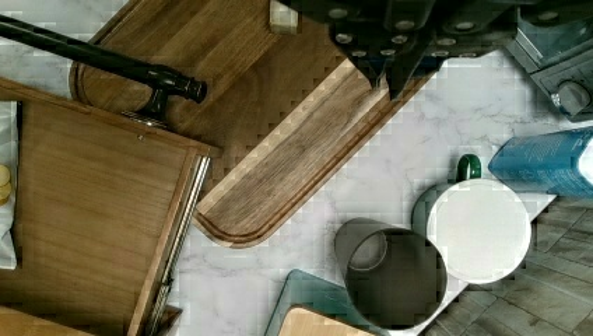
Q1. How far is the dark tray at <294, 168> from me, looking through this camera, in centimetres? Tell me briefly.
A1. The dark tray at <294, 168> lies at roughly 53.0 centimetres from the camera.

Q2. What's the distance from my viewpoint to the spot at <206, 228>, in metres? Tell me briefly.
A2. From where the picture was taken, the spot at <206, 228> is about 0.519 metres away.

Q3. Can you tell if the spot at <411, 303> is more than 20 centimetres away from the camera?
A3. yes

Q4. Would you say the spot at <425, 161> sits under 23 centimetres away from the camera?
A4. no

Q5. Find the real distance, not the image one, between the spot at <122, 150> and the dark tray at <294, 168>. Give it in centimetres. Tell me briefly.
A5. The distance separating the spot at <122, 150> and the dark tray at <294, 168> is roughly 20.1 centimetres.

